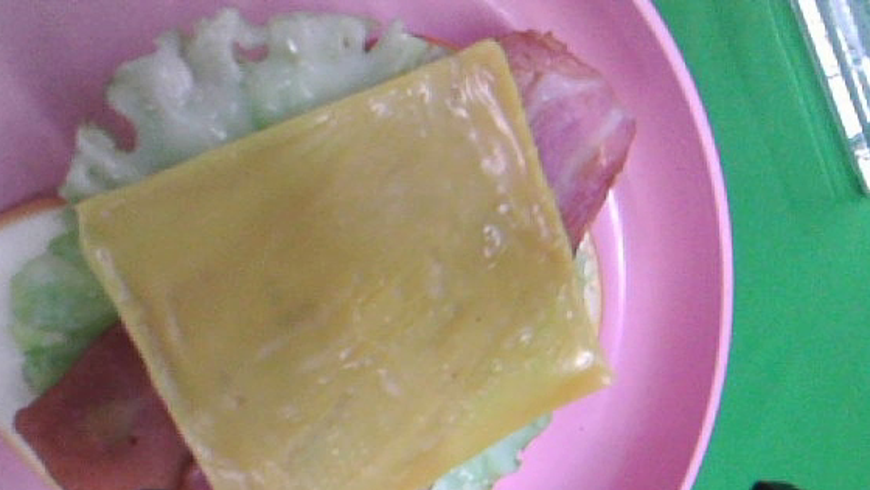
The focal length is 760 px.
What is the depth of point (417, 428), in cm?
16.5
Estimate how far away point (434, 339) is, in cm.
16.4
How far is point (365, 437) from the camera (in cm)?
16.2
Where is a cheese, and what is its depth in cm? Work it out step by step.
Location: (344, 288)
Endpoints: (164, 399), (566, 239)
Span in the image = √((566 - 164)² + (399 - 239)²) = 433 px
Real span ≈ 8.9 cm
Distance = focal length · real span / span in the image = 760 · 8.9 / 433 = 15.6 cm
